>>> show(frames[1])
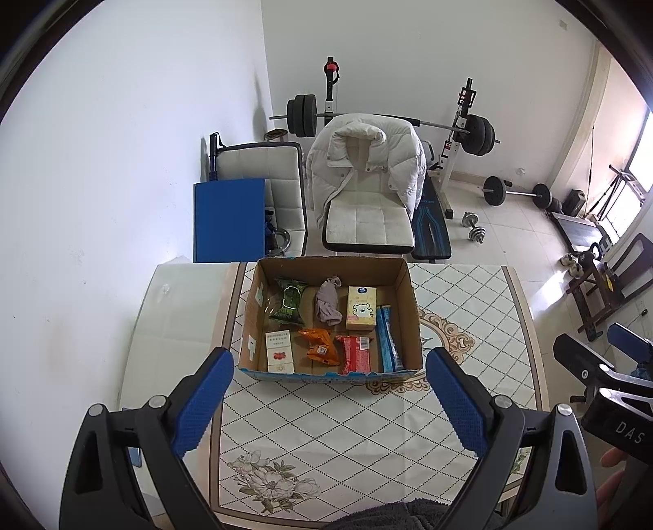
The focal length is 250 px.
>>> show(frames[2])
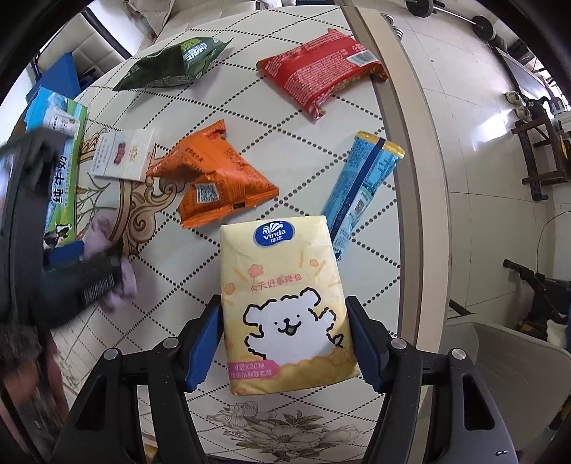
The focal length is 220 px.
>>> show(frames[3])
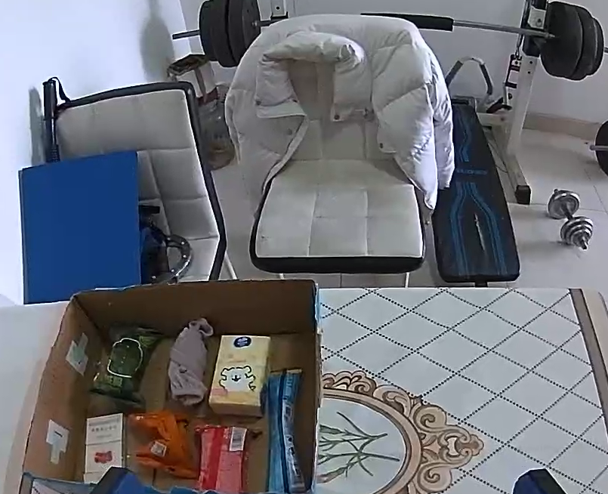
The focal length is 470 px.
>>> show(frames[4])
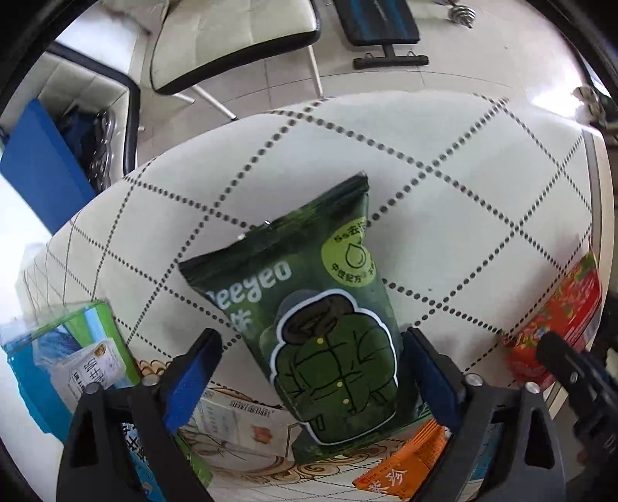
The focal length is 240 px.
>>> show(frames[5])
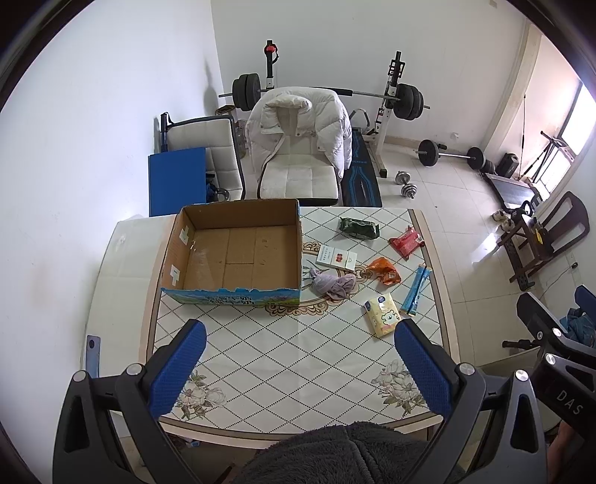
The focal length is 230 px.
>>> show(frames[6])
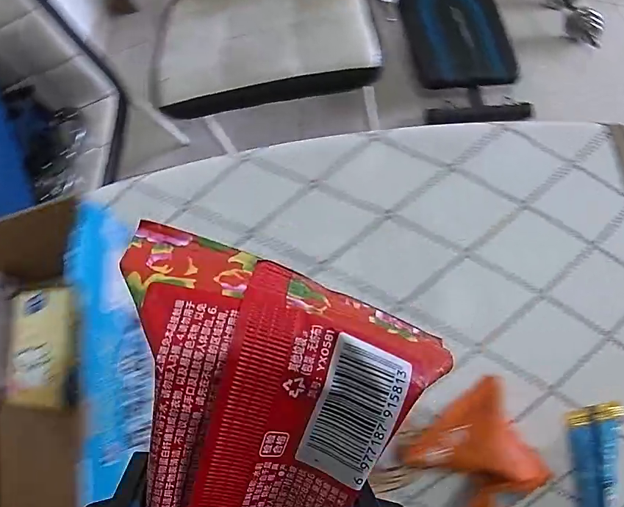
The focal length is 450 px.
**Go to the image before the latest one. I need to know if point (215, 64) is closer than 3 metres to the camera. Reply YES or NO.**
YES

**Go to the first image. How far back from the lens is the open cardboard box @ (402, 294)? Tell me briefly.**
0.561 metres, roughly.

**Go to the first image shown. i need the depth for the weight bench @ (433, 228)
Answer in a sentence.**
The camera is 1.572 metres from the weight bench @ (433, 228).

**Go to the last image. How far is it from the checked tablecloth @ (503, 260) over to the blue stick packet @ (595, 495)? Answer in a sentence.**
They're about 0.179 metres apart.

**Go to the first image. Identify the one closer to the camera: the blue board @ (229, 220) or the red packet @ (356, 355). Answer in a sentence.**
The closer one is the red packet.

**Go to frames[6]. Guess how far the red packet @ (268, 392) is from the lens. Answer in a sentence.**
The red packet @ (268, 392) sits about 0.087 metres away.

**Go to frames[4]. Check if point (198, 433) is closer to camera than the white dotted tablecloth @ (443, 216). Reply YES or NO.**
NO

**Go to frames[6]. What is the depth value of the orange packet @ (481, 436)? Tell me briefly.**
0.239 metres, roughly.

